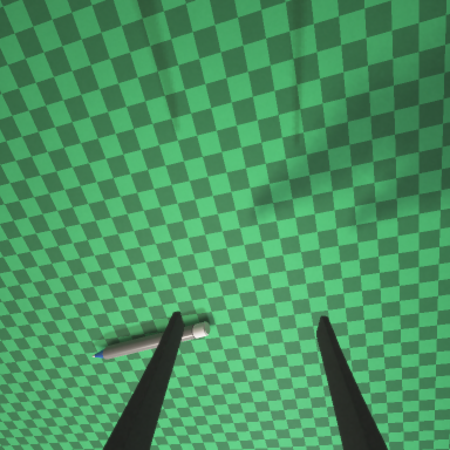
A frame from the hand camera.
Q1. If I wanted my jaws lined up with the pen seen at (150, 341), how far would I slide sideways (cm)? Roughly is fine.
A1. 8cm left

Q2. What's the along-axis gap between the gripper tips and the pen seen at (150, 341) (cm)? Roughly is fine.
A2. 4cm

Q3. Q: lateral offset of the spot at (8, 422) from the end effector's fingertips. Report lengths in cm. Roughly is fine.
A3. 26cm left

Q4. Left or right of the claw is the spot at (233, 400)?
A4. Left

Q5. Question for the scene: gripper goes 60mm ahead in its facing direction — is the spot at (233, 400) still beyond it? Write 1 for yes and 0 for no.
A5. 0

